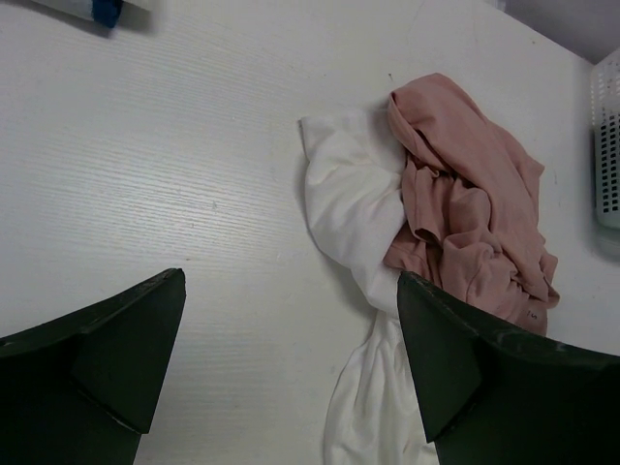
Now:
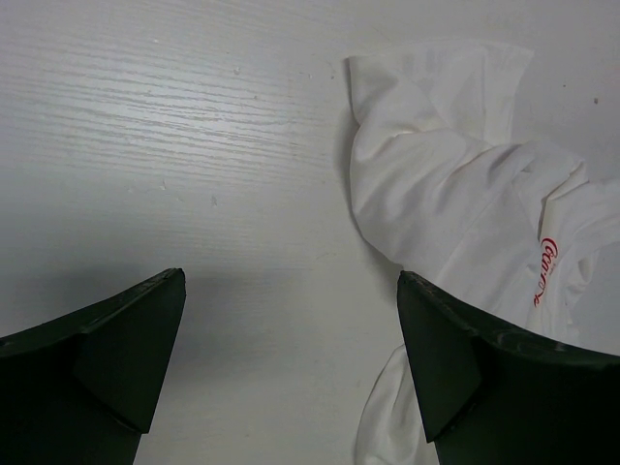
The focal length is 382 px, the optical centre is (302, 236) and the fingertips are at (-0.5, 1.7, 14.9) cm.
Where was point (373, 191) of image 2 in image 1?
[323, 210]
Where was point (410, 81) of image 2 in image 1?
[345, 132]
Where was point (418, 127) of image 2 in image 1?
[352, 162]
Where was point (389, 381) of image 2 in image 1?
[351, 375]
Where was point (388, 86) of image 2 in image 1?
[329, 134]
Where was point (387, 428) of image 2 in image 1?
[349, 420]
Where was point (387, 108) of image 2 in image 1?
[329, 147]
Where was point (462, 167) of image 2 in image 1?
[389, 193]
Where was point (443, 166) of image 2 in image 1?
[374, 191]
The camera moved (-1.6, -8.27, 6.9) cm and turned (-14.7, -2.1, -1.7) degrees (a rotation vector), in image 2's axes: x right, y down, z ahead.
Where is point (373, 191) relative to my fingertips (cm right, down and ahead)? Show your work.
In image 1: (323, 210)
Lens distortion: small
Corrected for the turn = (323, 210) rotated by (14.7, 2.1, 1.7) degrees = (341, 108)
Parallax in y = 108 - 191 = -83 px
Pixels from centre = 108 - 236 = -128 px
Depth = (focal length * move down - pixels from centre * move ahead) / parallax = (382 * (-8.27) - (-128) * 6.9) / (-83) = (-3159.14 - (-883.2)) / (-83) = -2275.94 / (-83) = 27.4 cm
Right of the camera = (x - centre x) * depth / focal length = (373 - 302) * 27.4 / 382 = 5.1 cm
Down from the camera = (y - centre y) * depth / focal length = (191 - 236) * 27.4 / 382 = -3.2 cm
From the fingertips = (right, down, depth) - fingertips = (5.1, -3.2, 27.4) - (-0.5, 1.7, 14.9) = (5.6, -4.9, 12.5) cm
Would closing now pinch that exact spot? no
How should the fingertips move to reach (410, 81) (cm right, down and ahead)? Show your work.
In image 1: (345, 132)
Lens distortion: small
Corrected for the turn = (345, 132) rotated by (14.7, 2.1, 1.7) degrees = (370, 17)
Parallax in y = 17 - 81 = -64 px
Pixels from centre = 17 - 236 = -219 px
Depth = (focal length * move down - pixels from centre * move ahead) / parallax = (382 * (-8.27) - (-219) * 6.9) / (-64) = (-3159.14 - (-1511.1)) / (-64) = -1648.04 / (-64) = 25.8 cm
Right of the camera = (x - centre x) * depth / focal length = (410 - 302) * 25.8 / 382 = 7.3 cm
Down from the camera = (y - centre y) * depth / focal length = (81 - 236) * 25.8 / 382 = -10.5 cm
From the fingertips = (right, down, depth) - fingertips = (7.3, -10.5, 25.8) - (-0.5, 1.7, 14.9) = (7.8, -12.2, 10.9) cm
Would closing now pinch that exact spot? no
